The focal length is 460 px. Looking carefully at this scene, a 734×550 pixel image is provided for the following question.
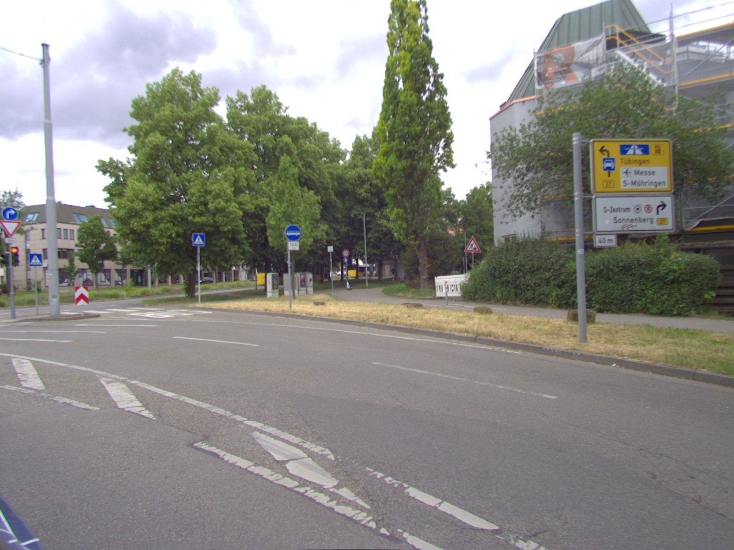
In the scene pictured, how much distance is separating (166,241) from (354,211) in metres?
18.3

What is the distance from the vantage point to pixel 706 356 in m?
6.78

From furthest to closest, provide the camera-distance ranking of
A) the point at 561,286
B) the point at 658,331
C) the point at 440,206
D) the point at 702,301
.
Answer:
1. the point at 440,206
2. the point at 561,286
3. the point at 702,301
4. the point at 658,331

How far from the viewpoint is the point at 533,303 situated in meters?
17.5

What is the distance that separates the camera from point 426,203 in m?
23.7

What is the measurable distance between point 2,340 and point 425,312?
39.4ft

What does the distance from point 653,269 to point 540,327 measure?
6033 millimetres

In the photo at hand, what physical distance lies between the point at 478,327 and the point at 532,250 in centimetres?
838

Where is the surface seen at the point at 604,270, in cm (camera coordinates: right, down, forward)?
(768, -16, 1499)

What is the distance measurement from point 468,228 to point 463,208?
14.4ft

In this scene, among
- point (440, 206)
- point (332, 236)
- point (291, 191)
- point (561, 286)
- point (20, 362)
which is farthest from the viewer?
point (332, 236)

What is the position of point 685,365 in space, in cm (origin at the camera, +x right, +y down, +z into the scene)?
(444, 122, 651)

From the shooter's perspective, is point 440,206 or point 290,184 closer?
point 290,184

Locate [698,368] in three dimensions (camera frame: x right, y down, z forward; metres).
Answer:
(4.54, 1.24, 6.39)

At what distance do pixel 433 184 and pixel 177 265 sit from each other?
15960mm

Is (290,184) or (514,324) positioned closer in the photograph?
(514,324)

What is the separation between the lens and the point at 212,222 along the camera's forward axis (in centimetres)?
2636

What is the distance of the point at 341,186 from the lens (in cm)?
4780

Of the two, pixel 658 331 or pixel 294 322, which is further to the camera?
pixel 294 322

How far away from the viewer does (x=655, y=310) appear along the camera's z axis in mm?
13997

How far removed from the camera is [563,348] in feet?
26.7

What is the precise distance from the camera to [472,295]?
1988 centimetres

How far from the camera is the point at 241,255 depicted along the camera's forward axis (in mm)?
29511
